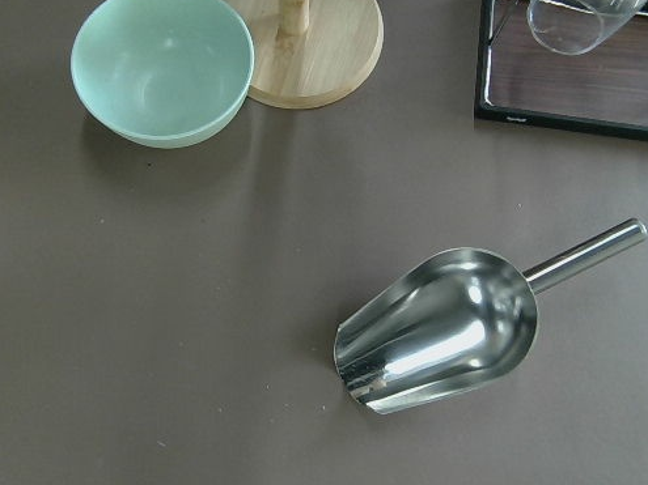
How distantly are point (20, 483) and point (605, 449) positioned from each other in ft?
1.384

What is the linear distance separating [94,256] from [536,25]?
15.40 inches

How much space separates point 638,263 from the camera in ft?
1.591

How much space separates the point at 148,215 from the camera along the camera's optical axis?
0.478 metres

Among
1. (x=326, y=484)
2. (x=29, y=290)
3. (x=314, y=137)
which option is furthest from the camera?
(x=314, y=137)

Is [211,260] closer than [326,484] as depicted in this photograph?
No

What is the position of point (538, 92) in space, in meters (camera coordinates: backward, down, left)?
(-0.519, -0.129, -0.183)

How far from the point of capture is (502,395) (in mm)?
452

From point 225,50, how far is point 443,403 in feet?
1.053

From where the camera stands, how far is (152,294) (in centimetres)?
46.1

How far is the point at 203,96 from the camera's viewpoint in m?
0.495

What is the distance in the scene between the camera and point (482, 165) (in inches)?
19.80

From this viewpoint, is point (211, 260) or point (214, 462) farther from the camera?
point (211, 260)

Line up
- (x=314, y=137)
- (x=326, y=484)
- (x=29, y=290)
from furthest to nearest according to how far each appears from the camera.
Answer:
(x=314, y=137), (x=29, y=290), (x=326, y=484)

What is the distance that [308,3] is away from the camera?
0.514 m

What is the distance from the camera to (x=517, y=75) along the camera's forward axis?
1.712 feet

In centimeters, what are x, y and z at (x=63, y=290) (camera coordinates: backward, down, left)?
(-45.9, 3.7, 19.7)

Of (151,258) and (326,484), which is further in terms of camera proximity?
(151,258)

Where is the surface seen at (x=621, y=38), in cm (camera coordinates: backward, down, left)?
(-53.9, -18.1, -26.4)

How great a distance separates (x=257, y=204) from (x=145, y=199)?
0.289 feet

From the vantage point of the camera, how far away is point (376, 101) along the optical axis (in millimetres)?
515

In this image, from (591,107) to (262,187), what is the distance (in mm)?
288

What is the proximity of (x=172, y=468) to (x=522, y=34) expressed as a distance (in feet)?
1.501
